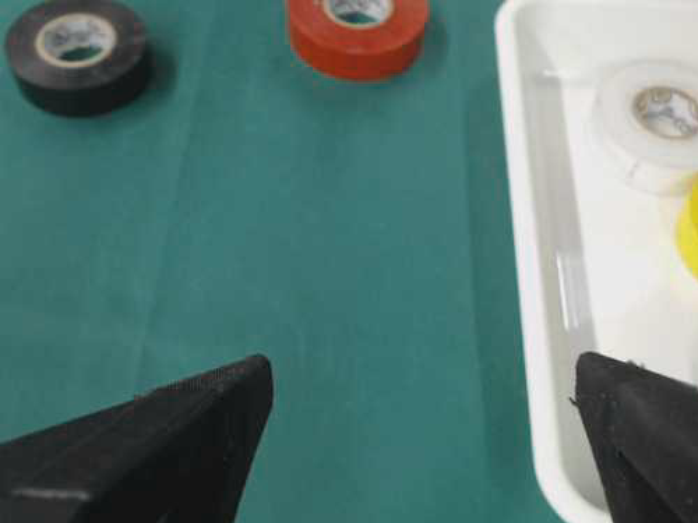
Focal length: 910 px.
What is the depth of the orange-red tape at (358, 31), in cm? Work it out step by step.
Real span ≈ 6.6 cm
Edge pixels: (291, 41), (422, 41)
Span in pixels = 422 - 291 = 131 px
Distance = focal length × real span / span in pixels = 910 × 6.6 / 131 = 45.8 cm
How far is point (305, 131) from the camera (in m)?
0.44
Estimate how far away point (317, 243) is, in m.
0.41
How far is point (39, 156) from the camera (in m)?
0.41
